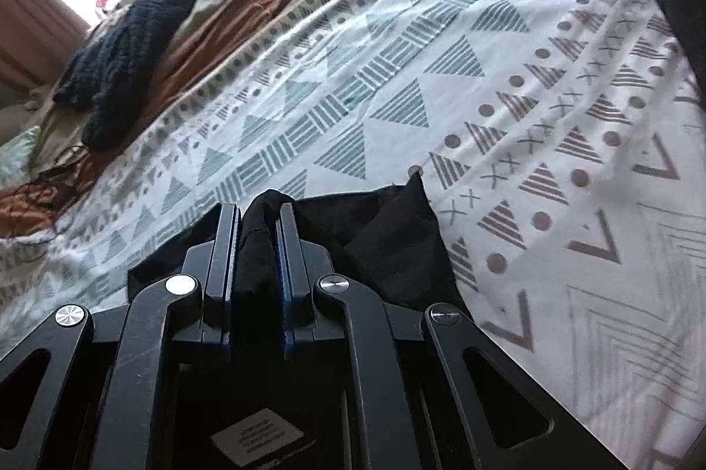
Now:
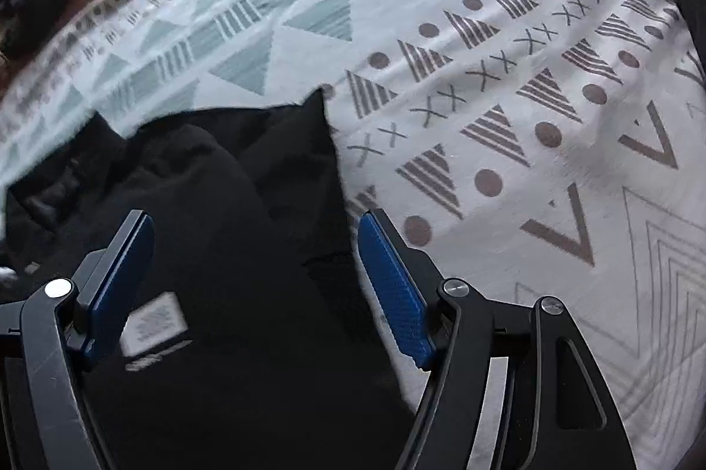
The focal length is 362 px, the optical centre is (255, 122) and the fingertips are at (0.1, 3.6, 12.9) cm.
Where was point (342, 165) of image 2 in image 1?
[440, 226]
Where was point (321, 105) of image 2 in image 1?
[420, 183]
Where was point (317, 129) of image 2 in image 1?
[420, 201]
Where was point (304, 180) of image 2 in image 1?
[415, 241]
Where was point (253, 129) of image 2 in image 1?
[367, 210]
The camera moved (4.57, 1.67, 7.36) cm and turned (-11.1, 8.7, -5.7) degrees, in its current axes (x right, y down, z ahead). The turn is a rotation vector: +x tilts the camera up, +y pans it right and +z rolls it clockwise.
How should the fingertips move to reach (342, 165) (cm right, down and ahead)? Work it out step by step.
Same point in image 1: (440, 226)
Lens distortion: too large to triangulate
Depth ≈ 20.6 cm
Right of the camera ≈ 5.1 cm
Down from the camera ≈ 2.5 cm
From the fingertips = (right, down, depth) − fingertips = (5.1, 2.5, 20.6) − (0.1, 3.6, 12.9) = (5.0, -1.1, 7.7) cm
Would closing now pinch that exact spot? no
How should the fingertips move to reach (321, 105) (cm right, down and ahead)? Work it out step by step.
Same point in image 1: (420, 183)
Lens distortion: too large to triangulate
Depth ≈ 21.1 cm
Right of the camera = (x − centre x) × depth / focal length = (321 − 255) × 21.1 / 362 = 3.8 cm
Down from the camera = (y − centre y) × depth / focal length = (105 − 122) × 21.1 / 362 = -1.0 cm
From the fingertips = (right, down, depth) − fingertips = (3.8, -1.0, 21.1) − (0.1, 3.6, 12.9) = (3.7, -4.6, 8.2) cm
Would closing now pinch that exact spot? no
